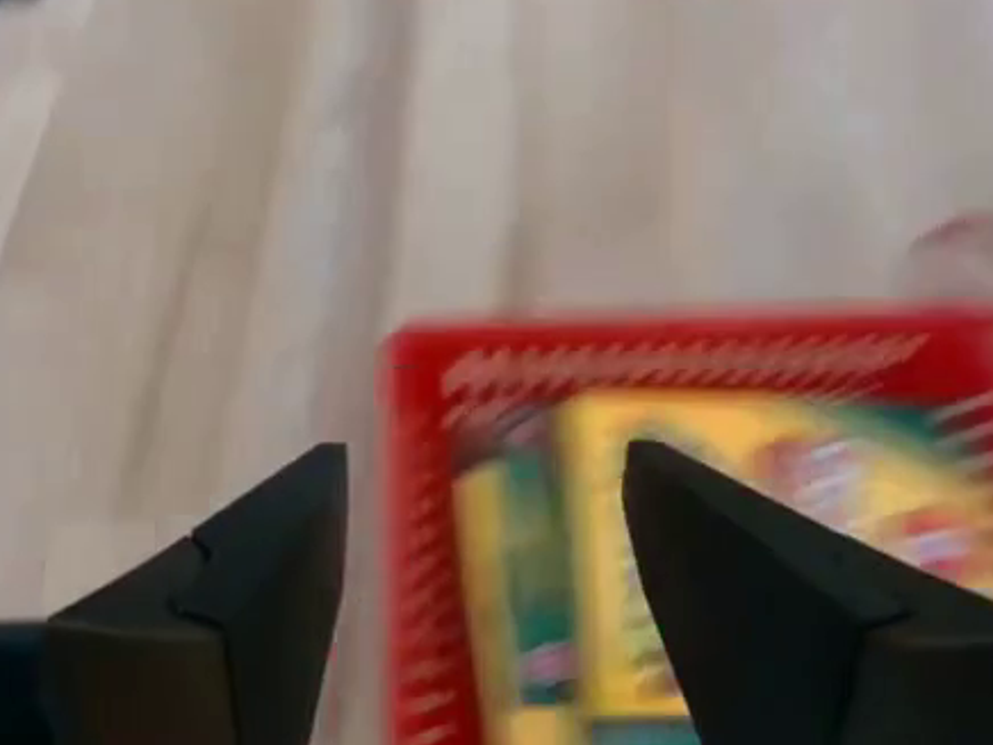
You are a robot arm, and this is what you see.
**The red basket at pixel [918, 356] sits on which side of the fingers, left or right?**
Right.

**How much more forward travel do the fingers need to be level with the red basket at pixel [918, 356] in millimetres?**
77 mm.

